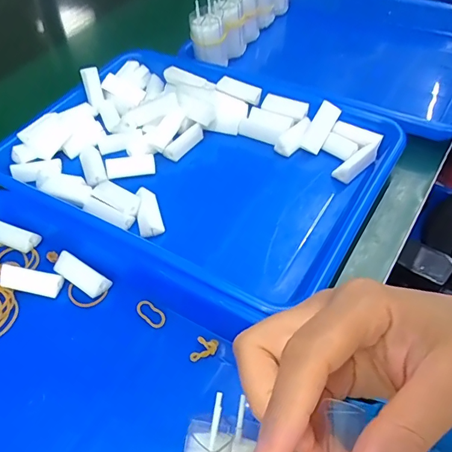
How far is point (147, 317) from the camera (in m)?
0.319
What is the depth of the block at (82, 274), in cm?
33.9
